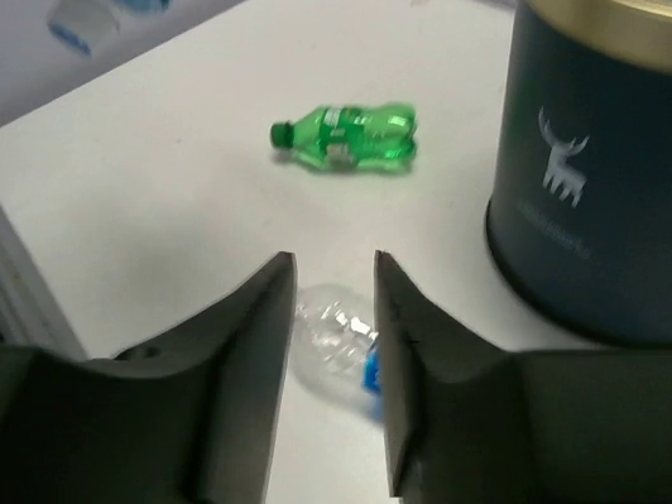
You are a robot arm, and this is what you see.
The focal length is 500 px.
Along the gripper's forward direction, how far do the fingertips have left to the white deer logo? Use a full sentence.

Along the tool axis, the white deer logo sits beyond the tool tip by 0.13 meters.

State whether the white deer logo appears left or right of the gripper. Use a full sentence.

In this image, the white deer logo sits on the gripper's right.

